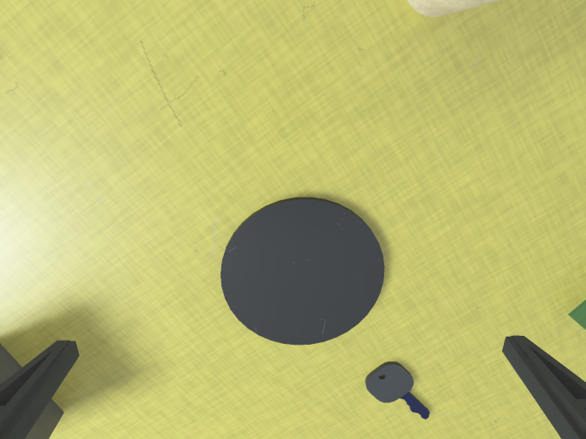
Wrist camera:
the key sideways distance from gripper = Right by 0.06 m
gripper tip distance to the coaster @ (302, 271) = 0.11 m
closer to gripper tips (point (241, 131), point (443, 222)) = Point (241, 131)
